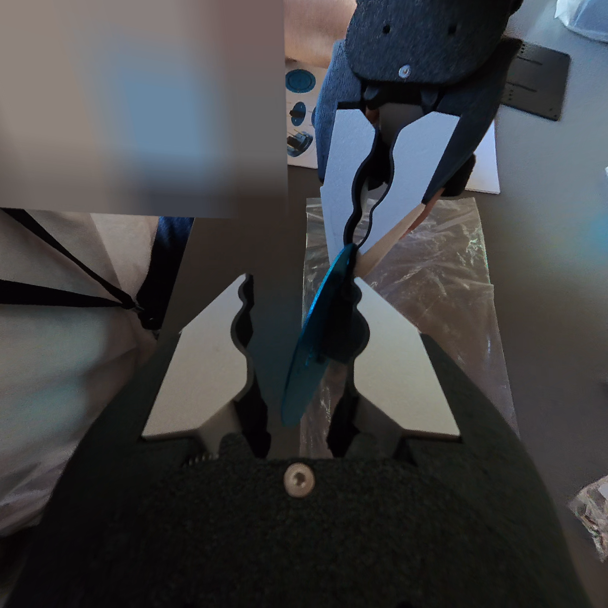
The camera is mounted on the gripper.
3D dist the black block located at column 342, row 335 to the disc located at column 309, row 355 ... 2.6 cm.
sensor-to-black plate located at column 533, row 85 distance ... 32.7 cm.
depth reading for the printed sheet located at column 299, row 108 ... 30.5 cm.
